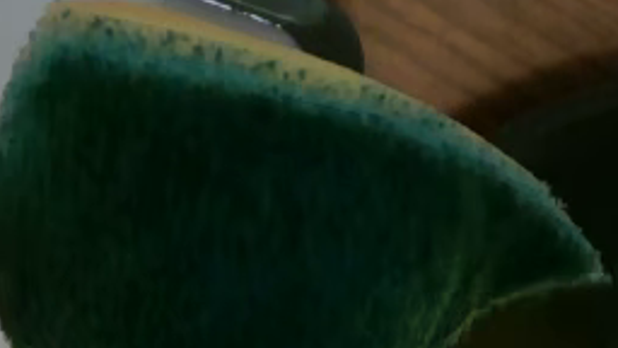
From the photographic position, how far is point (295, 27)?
0.27 meters

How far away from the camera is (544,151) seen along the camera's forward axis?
30.3 centimetres

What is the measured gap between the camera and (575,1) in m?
0.31

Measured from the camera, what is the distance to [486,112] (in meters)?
0.31
